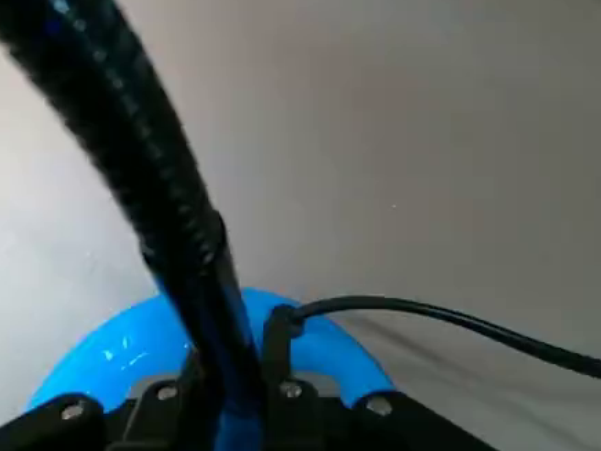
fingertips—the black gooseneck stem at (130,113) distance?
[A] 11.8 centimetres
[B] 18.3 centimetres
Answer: A
